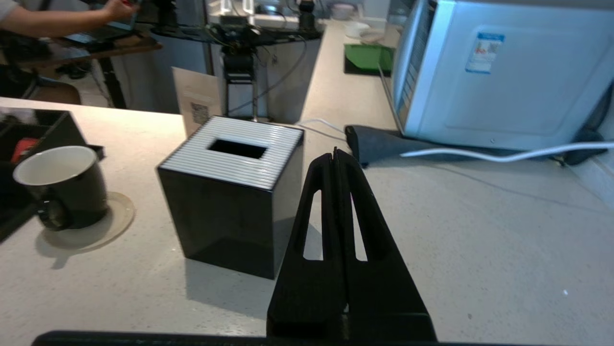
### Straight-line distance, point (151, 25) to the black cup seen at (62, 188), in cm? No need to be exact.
126 centimeters

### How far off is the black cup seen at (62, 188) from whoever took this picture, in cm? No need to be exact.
38 centimeters

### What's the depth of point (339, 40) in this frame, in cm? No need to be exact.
129 centimeters

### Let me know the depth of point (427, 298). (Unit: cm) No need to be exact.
38 centimeters

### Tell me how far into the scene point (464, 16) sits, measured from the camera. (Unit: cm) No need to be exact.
51 centimeters

